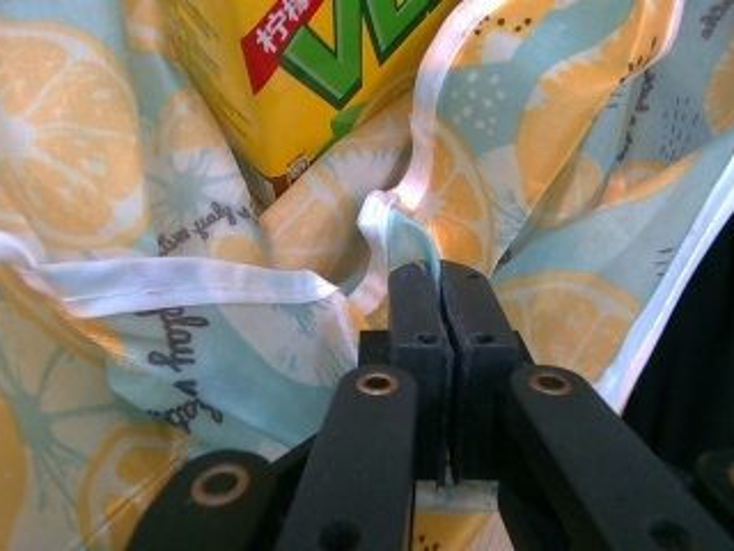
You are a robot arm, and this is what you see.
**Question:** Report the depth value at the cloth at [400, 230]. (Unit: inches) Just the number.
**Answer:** 4.3

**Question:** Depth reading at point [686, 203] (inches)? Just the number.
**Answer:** 4.0

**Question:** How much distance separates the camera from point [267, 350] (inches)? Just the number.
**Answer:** 4.0

